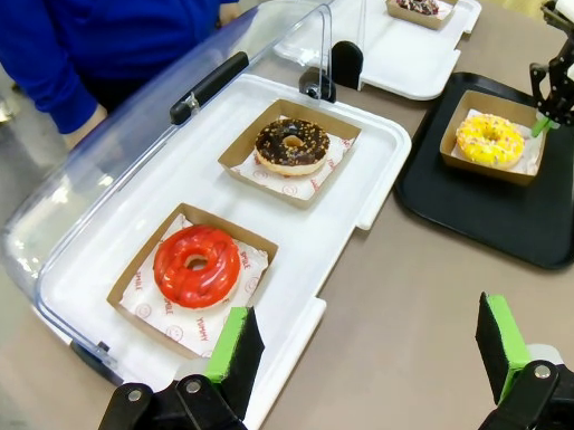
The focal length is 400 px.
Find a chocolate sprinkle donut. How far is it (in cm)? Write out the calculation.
Location: (290, 142)
Opposite edges: (256, 142), (328, 142)
Apparent span = 328 - 256 = 72 px
True span: about 9.4 cm
Depth = focal length * true span / apparent span = 400 * 9.4 / 72 = 52.2 cm
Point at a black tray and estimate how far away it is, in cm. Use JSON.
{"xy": [532, 221], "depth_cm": 49.4}
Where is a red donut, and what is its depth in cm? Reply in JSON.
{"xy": [189, 287], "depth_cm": 37.0}
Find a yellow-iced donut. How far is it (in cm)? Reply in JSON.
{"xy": [489, 140], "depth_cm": 53.2}
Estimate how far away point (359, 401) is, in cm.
34.8
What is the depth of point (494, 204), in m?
0.509
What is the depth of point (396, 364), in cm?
37.2
